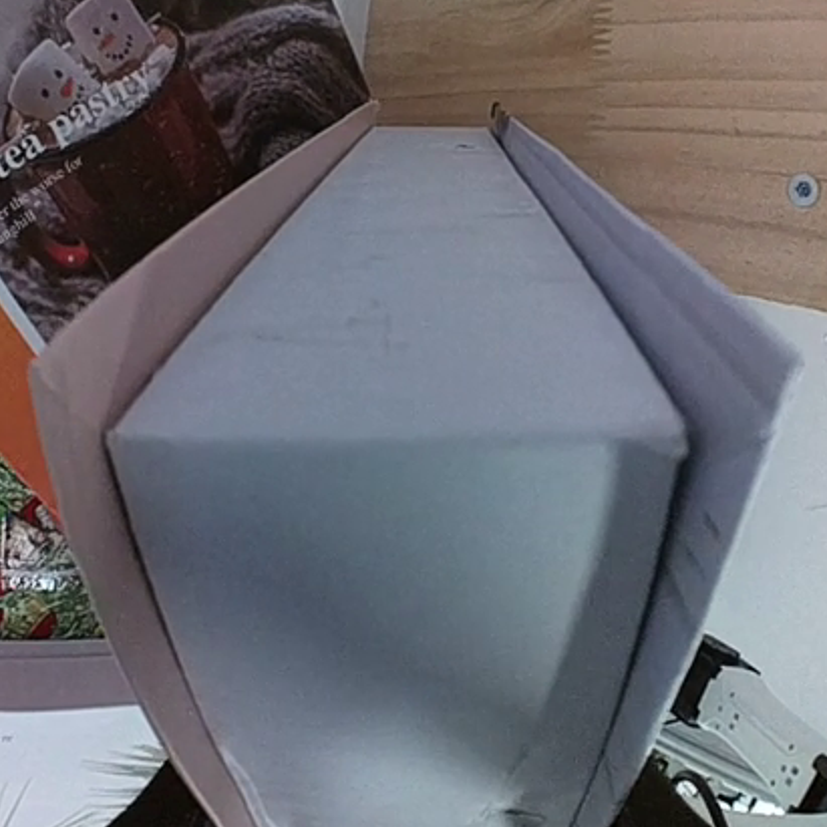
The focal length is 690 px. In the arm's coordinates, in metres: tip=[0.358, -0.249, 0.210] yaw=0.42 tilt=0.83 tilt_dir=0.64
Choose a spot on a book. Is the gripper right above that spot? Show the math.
Book: pixel (43, 69)
Going straight down, the gripper lands at: (67, 433)
Offset right in the picture ≈ 0.002 m
Offset up in the picture ≈ 0.107 m
Picture right, in the arm's axes = (cos(yaw), sin(yaw)) = (cos(0.42), sin(0.42)) = (0.913, 0.408)
Picture up, in the arm's axes = (-sin(yaw), cos(yaw)) = (-0.408, 0.913)
Move = offset right · picture right + offset up · picture up = 0.002 · (0.913, 0.408) + 0.107 · (-0.408, 0.913) = (-0.042, 0.099) m
New position = tip + move = (0.358, -0.249) + (-0.042, 0.099) = (0.316, -0.150) m
Length of the move = √((-0.042)² + 0.099²) = 0.108 m
Lined up (within 0.02 m)? 0.108 ≥ 0.02, so no
